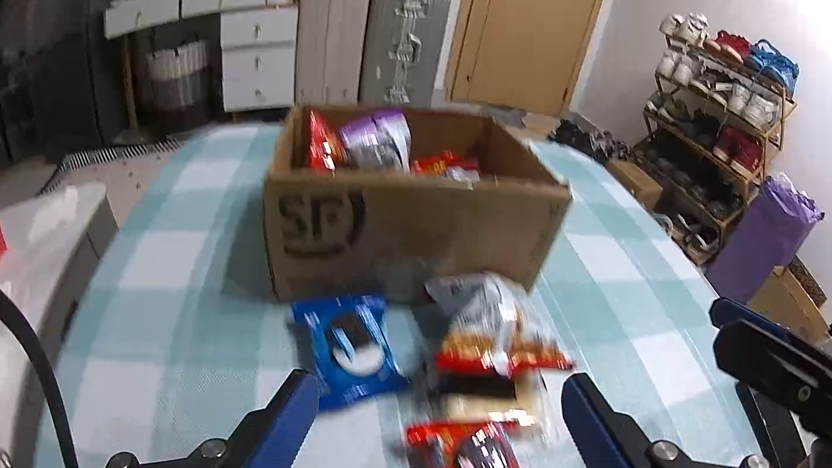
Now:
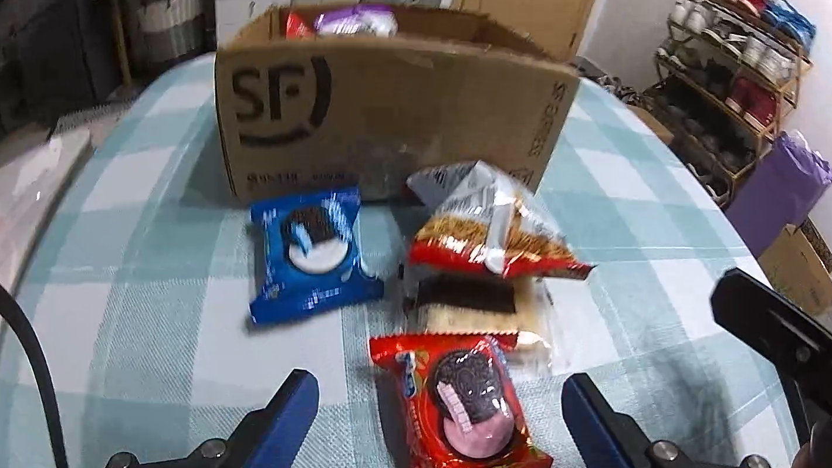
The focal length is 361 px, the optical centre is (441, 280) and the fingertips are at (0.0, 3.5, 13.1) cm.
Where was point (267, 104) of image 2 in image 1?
[310, 226]
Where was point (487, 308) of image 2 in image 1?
[494, 396]
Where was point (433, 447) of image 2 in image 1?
out of view
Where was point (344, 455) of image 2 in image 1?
out of view
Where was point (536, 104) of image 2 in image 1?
[534, 221]
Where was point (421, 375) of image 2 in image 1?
[448, 455]
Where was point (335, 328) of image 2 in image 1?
[372, 414]
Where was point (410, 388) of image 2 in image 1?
[439, 464]
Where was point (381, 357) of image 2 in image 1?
[415, 441]
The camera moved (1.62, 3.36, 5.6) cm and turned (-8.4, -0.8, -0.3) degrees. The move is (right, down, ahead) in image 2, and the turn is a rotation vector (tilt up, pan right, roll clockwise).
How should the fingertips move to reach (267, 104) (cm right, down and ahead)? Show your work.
Same point in image 1: (310, 226)
Lens distortion: too large to triangulate
Estimated depth ≈ 18.7 cm
Right of the camera ≈ -10.8 cm
Down from the camera ≈ -11.0 cm
Offset = (right, down, depth) − fingertips = (-10.8, -11.0, 18.7) − (0.0, 3.5, 13.1) = (-10.8, -14.5, 5.6) cm
Between the fingers? no
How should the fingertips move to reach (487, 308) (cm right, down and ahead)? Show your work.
Same point in image 1: (494, 396)
Lens distortion: too large to triangulate
Estimated depth ≈ 20.9 cm
Right of the camera = (x − centre x) × depth / focal length = (487 − 441) × 20.9 / 361 = 2.7 cm
Down from the camera = (y − centre y) × depth / focal length = (308 − 280) × 20.9 / 361 = 1.6 cm
Offset = (right, down, depth) − fingertips = (2.7, 1.6, 20.9) − (0.0, 3.5, 13.1) = (2.7, -1.9, 7.8) cm
Between the fingers? no
